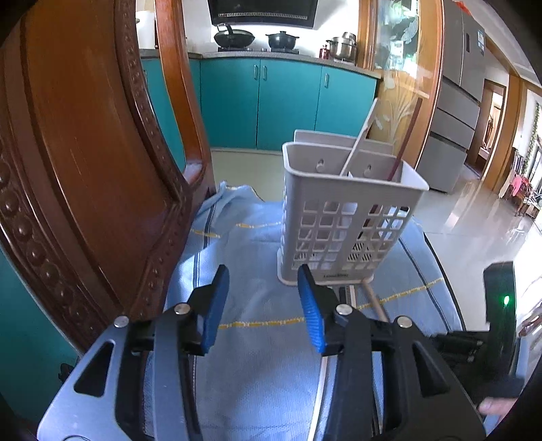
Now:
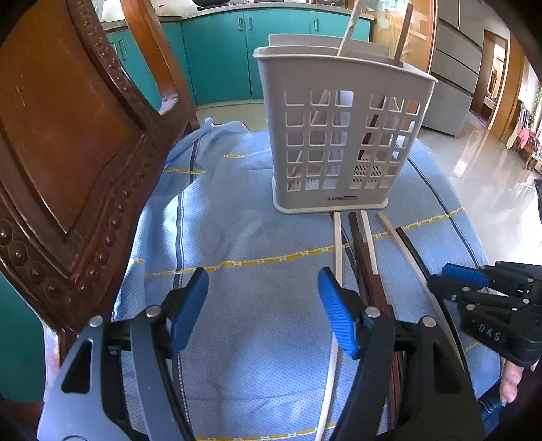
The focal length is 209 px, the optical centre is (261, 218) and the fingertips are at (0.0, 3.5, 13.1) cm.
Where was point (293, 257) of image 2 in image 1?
[291, 322]
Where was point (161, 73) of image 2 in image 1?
[189, 138]
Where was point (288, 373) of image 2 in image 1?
[282, 409]
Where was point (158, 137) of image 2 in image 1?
[185, 206]
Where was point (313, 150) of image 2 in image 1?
[318, 242]
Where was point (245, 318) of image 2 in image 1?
[250, 367]
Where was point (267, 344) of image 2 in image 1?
[267, 387]
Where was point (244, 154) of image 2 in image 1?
[254, 224]
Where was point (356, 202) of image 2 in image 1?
[346, 278]
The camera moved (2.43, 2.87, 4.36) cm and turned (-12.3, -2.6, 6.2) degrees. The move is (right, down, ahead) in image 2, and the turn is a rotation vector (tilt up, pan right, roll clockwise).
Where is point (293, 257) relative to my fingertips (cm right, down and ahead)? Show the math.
In image 1: (291, 322)
Lens distortion: too large to triangulate
Depth ~ 18.7 cm
Right of the camera = (x - centre x) * depth / focal length = (293 - 261) * 18.7 / 209 = 2.9 cm
Down from the camera = (y - centre y) * depth / focal length = (257 - 218) * 18.7 / 209 = 3.5 cm
Offset = (right, down, depth) - fingertips = (2.9, 3.5, 18.7) - (0.0, 3.5, 13.1) = (2.9, 0.0, 5.6) cm
Between the fingers? no
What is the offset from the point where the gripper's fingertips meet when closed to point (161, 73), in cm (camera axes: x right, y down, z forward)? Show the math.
In image 1: (189, 138)
Lens distortion: too large to triangulate
Depth ~ 19.8 cm
Right of the camera ~ -13.0 cm
Down from the camera ~ -18.7 cm
Offset = (right, down, depth) - fingertips = (-13.0, -18.7, 19.8) - (0.0, 3.5, 13.1) = (-13.0, -22.2, 6.7) cm
Between the fingers? no
